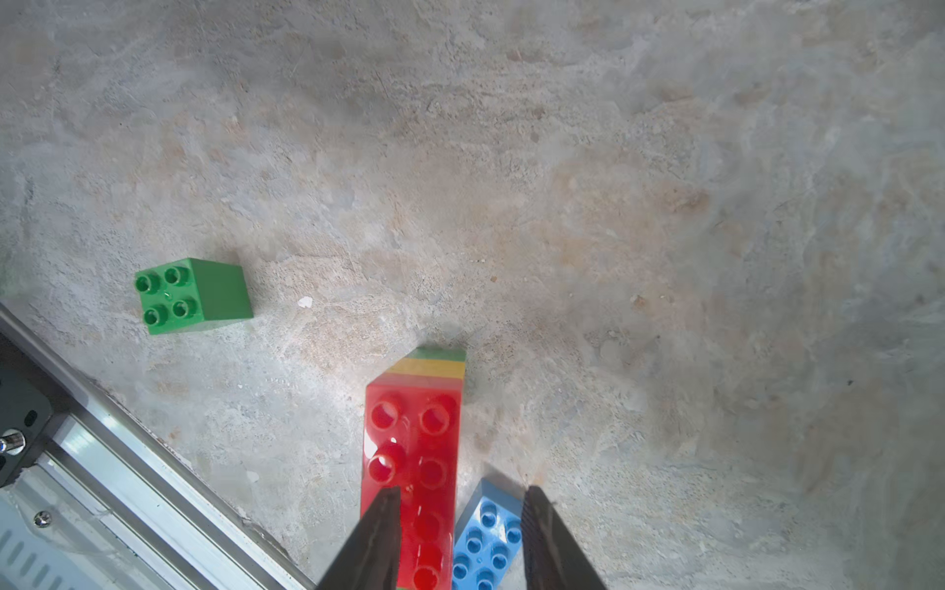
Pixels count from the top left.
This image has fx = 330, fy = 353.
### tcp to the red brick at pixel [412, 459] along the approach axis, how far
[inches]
0.8

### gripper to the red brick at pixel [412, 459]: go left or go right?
left

